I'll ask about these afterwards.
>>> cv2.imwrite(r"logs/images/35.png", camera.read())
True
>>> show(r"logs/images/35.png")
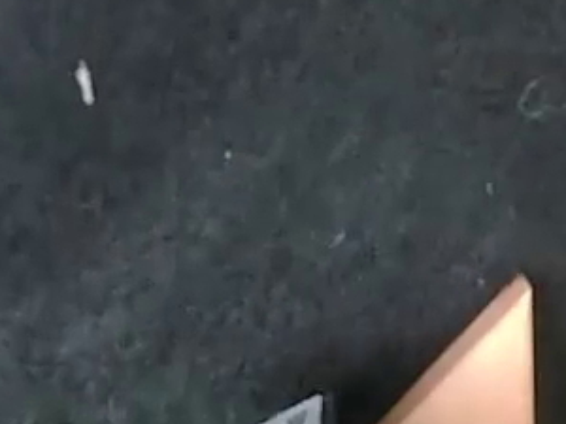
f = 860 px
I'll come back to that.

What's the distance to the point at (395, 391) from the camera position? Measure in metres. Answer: approximately 0.115 m
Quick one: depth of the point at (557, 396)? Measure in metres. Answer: approximately 0.114 m
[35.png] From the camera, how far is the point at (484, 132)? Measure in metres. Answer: approximately 0.107 m
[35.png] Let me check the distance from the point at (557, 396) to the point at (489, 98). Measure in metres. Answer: approximately 0.042 m
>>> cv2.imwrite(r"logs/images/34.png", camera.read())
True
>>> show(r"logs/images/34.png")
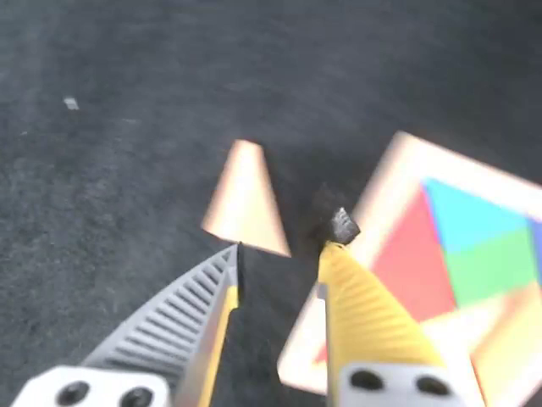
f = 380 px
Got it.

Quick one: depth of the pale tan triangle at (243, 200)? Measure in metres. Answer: approximately 0.146 m
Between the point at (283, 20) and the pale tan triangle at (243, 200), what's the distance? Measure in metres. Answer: approximately 0.063 m
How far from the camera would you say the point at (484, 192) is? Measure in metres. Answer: approximately 0.146 m
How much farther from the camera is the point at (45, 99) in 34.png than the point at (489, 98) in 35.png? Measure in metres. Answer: 0.025 m
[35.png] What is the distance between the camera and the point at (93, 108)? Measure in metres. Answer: approximately 0.108 m
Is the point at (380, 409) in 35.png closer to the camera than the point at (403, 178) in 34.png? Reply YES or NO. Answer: YES
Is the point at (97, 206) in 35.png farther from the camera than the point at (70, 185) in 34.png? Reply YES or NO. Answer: NO
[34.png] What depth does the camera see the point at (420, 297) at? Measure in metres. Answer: approximately 0.162 m
